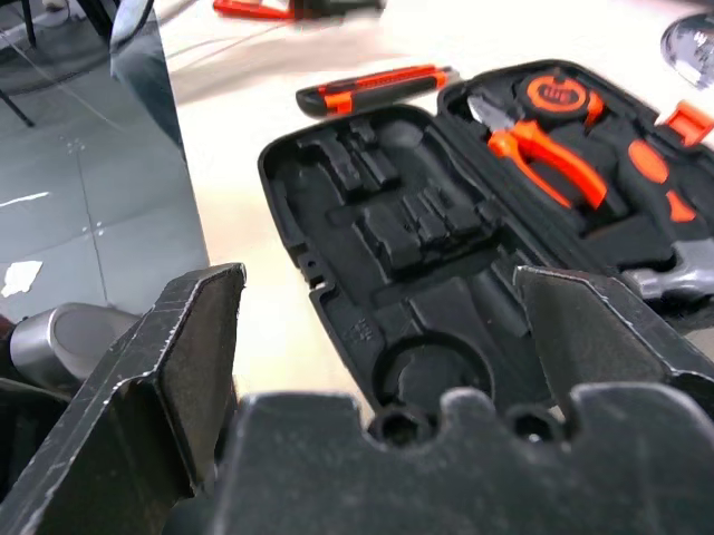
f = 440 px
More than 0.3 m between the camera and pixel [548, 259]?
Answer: nope
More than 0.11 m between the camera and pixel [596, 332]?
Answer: nope
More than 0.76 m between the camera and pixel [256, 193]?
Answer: nope
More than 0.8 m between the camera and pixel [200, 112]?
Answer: nope
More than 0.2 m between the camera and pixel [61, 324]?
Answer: yep
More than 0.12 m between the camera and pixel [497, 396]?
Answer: yep
